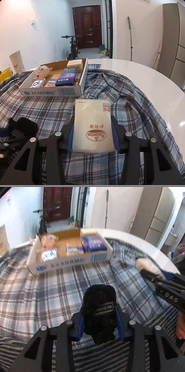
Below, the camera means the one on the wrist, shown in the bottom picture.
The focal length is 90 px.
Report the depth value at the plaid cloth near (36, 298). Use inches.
The camera is 6.5 in from the plaid cloth near (36, 298).

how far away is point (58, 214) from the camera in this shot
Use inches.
About 110.6 in.

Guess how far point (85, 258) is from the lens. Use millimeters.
About 226 mm.

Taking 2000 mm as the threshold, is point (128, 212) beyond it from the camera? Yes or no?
No

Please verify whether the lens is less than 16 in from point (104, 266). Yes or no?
Yes

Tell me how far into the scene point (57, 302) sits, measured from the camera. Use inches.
Roughly 6.6 in from the viewpoint.

